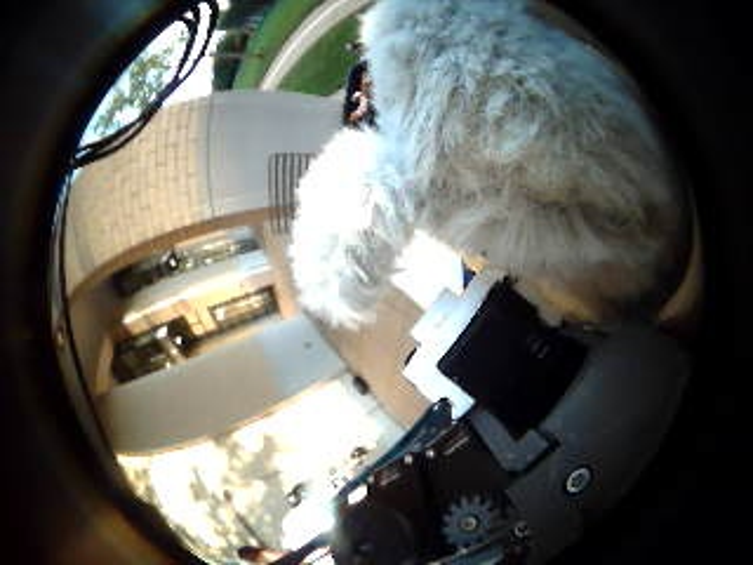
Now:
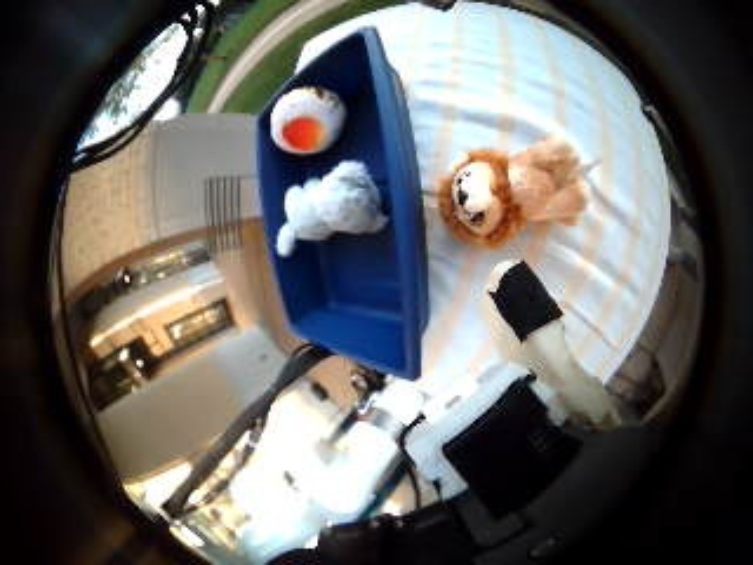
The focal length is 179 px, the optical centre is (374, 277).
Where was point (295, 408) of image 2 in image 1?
[333, 398]
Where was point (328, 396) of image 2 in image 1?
[368, 390]
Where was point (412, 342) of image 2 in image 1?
out of view
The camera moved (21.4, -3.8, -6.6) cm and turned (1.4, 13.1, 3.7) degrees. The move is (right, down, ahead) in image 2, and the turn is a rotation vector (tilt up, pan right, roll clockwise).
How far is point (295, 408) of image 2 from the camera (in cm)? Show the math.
Match in image 1: (333, 398)
Lens distortion: too large to triangulate
Depth by eye ~ 246.7 cm
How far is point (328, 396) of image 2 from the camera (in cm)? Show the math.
Match in image 1: (368, 390)
Lens distortion: too large to triangulate
Depth by eye ~ 271.1 cm
